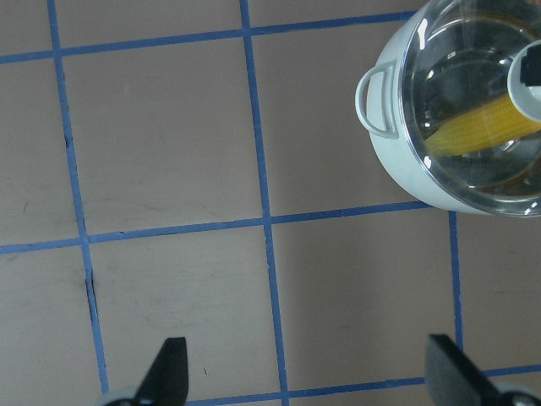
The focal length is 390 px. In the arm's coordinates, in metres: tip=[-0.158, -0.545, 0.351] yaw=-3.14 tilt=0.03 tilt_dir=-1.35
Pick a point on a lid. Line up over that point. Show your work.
Lid: pixel (470, 89)
Going straight down, the gripper lands at: (284, 229)
Gap right in the image: about 0.214 m
Gap up in the image: about 0.167 m
Image right, in the arm's axes = (cos(yaw), sin(yaw)) = (cos(-3.14), sin(-3.14)) = (-1.000, -0.002)
Image up, in the arm's axes = (-sin(yaw), cos(yaw)) = (0.002, -1.000)
Move = gap right * image right + gap up * image up = 0.214 * (-1.000, -0.002) + 0.167 * (0.002, -1.000) = (-0.214, -0.167) m
Goal = tip + move = (-0.158, -0.545) + (-0.214, -0.167) = (-0.372, -0.712) m
Distance to move = sqrt((-0.214)^2 + (-0.167)^2) = 0.271 m
Lined up already (within 0.02 m)? 0.271 >= 0.02, so no
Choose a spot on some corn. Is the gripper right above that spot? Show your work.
Corn: pixel (494, 123)
Going straight down, the gripper lands at: (284, 229)
Gap right in the image: about 0.219 m
Gap up in the image: about 0.123 m
Image right, in the arm's axes = (cos(yaw), sin(yaw)) = (cos(-3.14), sin(-3.14)) = (-1.000, -0.002)
Image up, in the arm's axes = (-sin(yaw), cos(yaw)) = (0.002, -1.000)
Move = gap right * image right + gap up * image up = 0.219 * (-1.000, -0.002) + 0.123 * (0.002, -1.000) = (-0.219, -0.123) m
Goal = tip + move = (-0.158, -0.545) + (-0.219, -0.123) = (-0.377, -0.668) m
Distance to move = sqrt((-0.219)^2 + (-0.123)^2) = 0.251 m
Lined up (within 0.02 m)? 0.251 >= 0.02, so no
